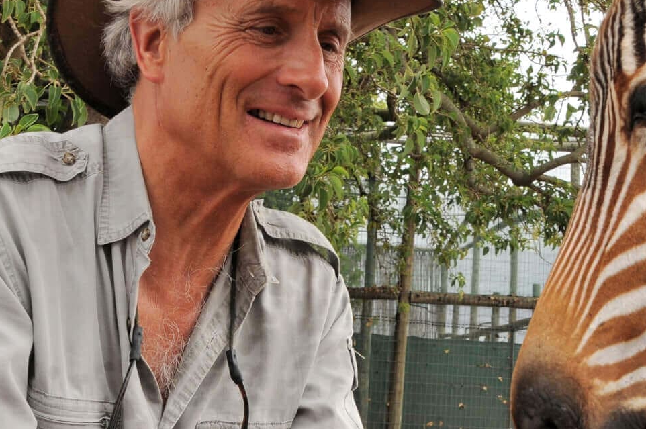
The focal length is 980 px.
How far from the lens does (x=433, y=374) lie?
38.0ft

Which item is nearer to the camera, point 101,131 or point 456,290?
point 101,131

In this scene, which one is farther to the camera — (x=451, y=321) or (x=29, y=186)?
(x=451, y=321)

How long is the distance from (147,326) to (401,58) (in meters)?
3.06

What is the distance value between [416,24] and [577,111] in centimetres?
159

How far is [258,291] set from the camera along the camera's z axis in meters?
2.59

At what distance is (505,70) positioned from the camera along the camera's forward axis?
9.09 meters

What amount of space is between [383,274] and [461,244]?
101 cm

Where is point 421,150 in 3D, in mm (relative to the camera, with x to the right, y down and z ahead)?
(696, -455, 6827)

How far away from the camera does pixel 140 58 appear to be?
2571 mm

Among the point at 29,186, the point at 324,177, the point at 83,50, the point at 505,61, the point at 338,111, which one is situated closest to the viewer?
the point at 29,186

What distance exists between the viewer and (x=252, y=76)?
7.85 ft

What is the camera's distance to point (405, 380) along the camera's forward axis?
11559 mm

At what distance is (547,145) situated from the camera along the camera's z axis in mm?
9314

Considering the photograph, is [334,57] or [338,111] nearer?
[334,57]

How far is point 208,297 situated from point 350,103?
367cm

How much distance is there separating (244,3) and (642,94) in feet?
3.82

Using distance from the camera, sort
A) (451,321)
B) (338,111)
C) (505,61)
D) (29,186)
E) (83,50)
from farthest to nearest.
(451,321) > (505,61) > (338,111) > (83,50) > (29,186)

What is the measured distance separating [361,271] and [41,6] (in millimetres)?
7429

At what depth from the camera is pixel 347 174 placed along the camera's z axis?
5.63 m

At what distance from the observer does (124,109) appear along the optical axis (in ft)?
9.00

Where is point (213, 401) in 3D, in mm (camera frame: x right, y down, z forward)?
(-265, 457, 2447)

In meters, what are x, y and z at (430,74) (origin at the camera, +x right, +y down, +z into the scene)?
(0.58, -0.75, 5.20)
